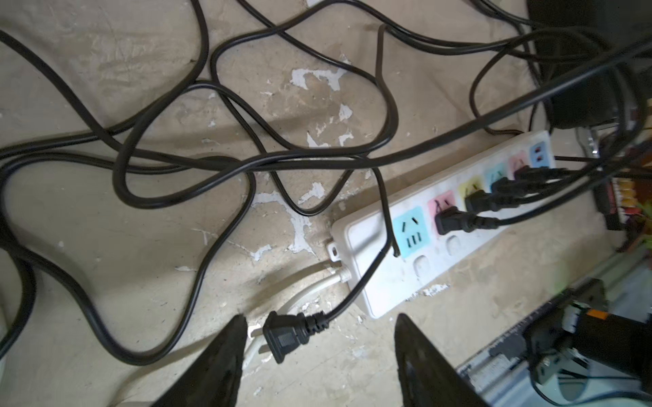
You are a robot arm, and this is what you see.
camera depth of the spot at [365, 363] (millimeters) ... 216
the spot at [366, 258] → the spot at [378, 89] length (millimeters) ... 151
nearest pick (the spot at [266, 36], the spot at [149, 156]) ... spot at [149, 156]
measured distance the spot at [299, 226] to the spot at [149, 156] (millimeters) ... 114
